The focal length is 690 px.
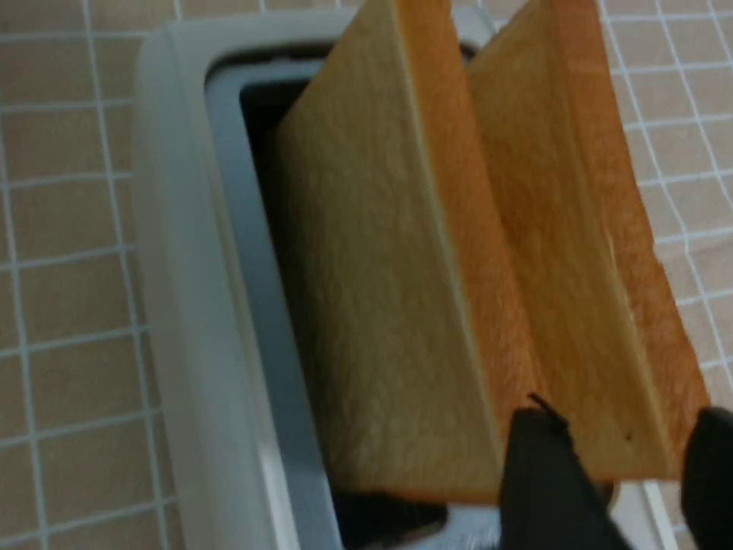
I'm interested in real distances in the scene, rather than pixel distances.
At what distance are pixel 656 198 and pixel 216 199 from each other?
0.36 metres

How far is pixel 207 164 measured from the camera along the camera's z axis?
0.614 feet

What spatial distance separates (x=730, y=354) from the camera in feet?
1.45

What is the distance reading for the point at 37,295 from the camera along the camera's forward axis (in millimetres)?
313

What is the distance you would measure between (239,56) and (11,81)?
0.20m

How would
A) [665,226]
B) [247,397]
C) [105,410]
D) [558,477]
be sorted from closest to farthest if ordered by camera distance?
1. [558,477]
2. [247,397]
3. [105,410]
4. [665,226]

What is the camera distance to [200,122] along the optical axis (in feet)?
0.62

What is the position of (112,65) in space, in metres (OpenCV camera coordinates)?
(-0.130, -0.108, 0.356)

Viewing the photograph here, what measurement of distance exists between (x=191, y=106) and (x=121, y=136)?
0.17 m

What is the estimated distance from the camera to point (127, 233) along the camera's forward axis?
13.14 inches

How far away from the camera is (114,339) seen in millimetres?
317

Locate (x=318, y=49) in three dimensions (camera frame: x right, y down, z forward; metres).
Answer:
(-0.015, -0.069, 0.211)

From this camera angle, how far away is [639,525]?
0.20 meters

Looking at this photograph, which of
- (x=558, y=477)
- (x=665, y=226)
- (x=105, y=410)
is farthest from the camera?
(x=665, y=226)

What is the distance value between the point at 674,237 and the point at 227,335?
1.206 ft

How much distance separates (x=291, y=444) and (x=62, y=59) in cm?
26.8

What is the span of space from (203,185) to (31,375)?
0.17 metres

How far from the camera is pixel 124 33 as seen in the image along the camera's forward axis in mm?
363

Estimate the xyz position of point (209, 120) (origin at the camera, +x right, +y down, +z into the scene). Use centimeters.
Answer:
(-4.4, -4.3, 19.4)

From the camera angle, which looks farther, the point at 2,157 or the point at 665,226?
the point at 665,226

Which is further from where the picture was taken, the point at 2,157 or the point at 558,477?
the point at 2,157

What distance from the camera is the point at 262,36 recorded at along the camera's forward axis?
20.3 centimetres
